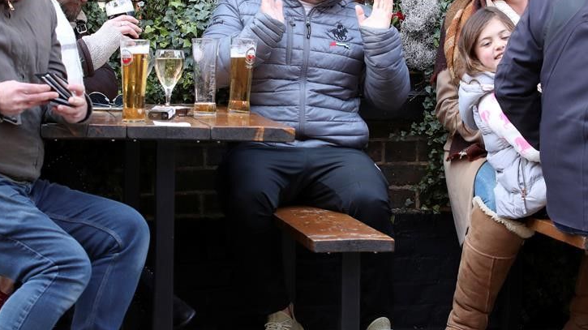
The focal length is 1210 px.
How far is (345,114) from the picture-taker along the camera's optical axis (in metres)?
4.82

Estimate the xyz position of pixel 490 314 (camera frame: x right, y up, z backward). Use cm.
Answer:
(85, -64, -524)

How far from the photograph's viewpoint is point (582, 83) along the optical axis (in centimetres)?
377

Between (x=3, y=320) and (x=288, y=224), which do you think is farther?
(x=288, y=224)

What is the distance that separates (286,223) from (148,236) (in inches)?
29.5

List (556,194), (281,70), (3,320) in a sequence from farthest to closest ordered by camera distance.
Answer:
1. (281,70)
2. (556,194)
3. (3,320)

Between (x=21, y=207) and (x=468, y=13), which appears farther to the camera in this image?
(x=468, y=13)

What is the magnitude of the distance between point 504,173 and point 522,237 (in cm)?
27

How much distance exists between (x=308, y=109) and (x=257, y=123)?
0.89m

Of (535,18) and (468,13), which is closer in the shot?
(535,18)

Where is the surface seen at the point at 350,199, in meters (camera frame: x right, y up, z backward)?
(0.22, -0.13, -4.62)

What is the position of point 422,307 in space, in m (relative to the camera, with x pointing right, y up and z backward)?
(0.57, -0.63, -5.38)

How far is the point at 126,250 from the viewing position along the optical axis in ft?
12.0

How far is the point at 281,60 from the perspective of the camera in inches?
187

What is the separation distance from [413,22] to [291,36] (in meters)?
0.67

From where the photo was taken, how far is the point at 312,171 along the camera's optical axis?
468cm

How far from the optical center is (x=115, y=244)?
3.64 metres

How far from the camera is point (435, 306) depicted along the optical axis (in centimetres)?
538

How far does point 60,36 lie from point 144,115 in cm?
38

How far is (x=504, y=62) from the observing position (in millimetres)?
4043

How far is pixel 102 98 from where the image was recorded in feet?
15.0

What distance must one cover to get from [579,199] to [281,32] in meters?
1.35

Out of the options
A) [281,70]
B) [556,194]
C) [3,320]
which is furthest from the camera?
[281,70]
